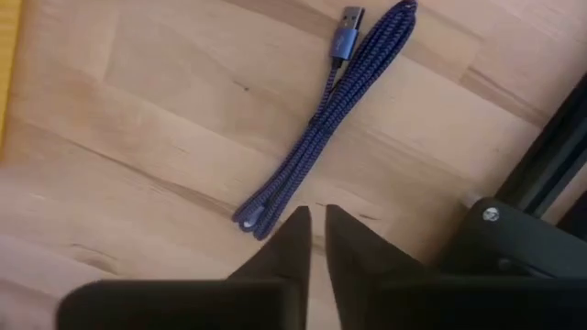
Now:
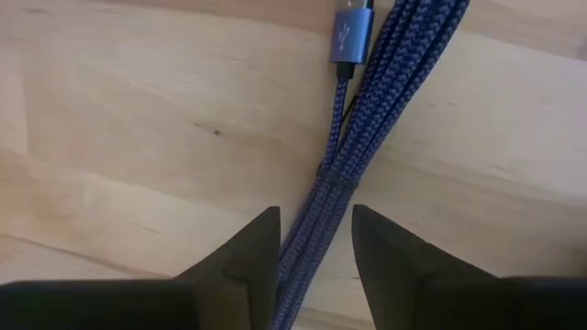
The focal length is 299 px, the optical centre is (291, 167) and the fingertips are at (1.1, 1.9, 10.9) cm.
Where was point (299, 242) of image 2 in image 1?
[292, 163]
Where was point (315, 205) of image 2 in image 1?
[306, 141]
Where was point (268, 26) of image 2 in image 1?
[292, 27]
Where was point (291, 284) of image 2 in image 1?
[277, 198]
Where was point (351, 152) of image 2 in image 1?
[333, 111]
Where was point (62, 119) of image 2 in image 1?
[138, 59]
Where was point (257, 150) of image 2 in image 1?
[270, 105]
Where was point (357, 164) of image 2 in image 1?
[335, 119]
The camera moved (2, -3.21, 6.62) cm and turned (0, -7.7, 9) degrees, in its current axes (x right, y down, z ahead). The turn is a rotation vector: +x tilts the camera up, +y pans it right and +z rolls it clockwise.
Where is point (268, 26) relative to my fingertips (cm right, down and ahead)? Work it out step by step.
In image 1: (292, 27)
Lens distortion: small
With the camera's turn undone = (292, 27) rotated by (0, 7.7, -9) degrees = (310, 25)
Parallax in x = 310 − 268 = 42 px
Pixels from centre = 310 − 291 = 19 px
Depth = (focal length × move right − pixels from centre × move ahead) / parallax = (299 × 2 − 19 × 6.62) / 42 = (598 − 125.78) / 42 = 472.22 / 42 = 11.2 cm
Right of the camera = (x − centre x) × depth / focal length = (268 − 291) × 11.2 / 299 = -0.9 cm
Down from the camera = (y − centre y) × depth / focal length = (26 − 167) × 11.2 / 299 = -5.3 cm
Offset = (right, down, depth) − fingertips = (-0.9, -5.3, 11.2) − (1.1, 1.9, 10.9) = (-2.0, -7.2, 0.3) cm
Between the fingers? no
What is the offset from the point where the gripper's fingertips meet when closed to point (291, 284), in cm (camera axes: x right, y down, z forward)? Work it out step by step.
In image 1: (277, 198)
Lens distortion: small
With the camera's turn undone = (277, 198) rotated by (0, 7.7, -9) degrees = (322, 197)
Parallax in y = 197 − 284 = -87 px
Pixels from centre = 197 − 167 = 30 px
Depth = (focal length × move down − pixels from centre × move ahead) / parallax = (299 × (-3.21) − 30 × 6.62) / (-87) = (-959.79 − 198.6) / (-87) = -1158.39 / (-87) = 13.3 cm
Right of the camera = (x − centre x) × depth / focal length = (291 − 291) × 13.3 / 299 = 0.0 cm
Down from the camera = (y − centre y) × depth / focal length = (284 − 167) × 13.3 / 299 = 5.2 cm
Offset = (right, down, depth) − fingertips = (0.0, 5.2, 13.3) − (1.1, 1.9, 10.9) = (-1.1, 3.3, 2.4) cm
Between the fingers? no
